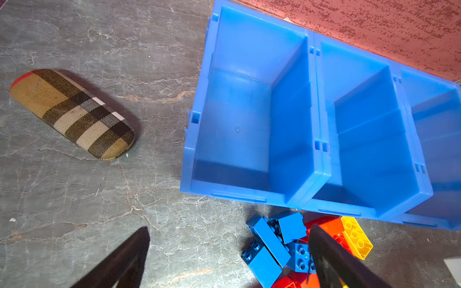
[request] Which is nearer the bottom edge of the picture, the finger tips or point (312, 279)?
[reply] Point (312, 279) is closer to the bottom edge than the finger tips.
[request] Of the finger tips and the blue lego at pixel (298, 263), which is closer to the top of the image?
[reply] The finger tips are nearer the top of the image than the blue lego at pixel (298, 263).
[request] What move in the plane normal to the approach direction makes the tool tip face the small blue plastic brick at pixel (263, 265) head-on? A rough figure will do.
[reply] It needs 2 in to the right and 6 in down.
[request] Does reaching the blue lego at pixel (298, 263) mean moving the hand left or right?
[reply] Pretty sure it's right.
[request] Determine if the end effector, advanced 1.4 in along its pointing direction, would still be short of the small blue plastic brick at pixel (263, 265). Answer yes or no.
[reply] Yes.
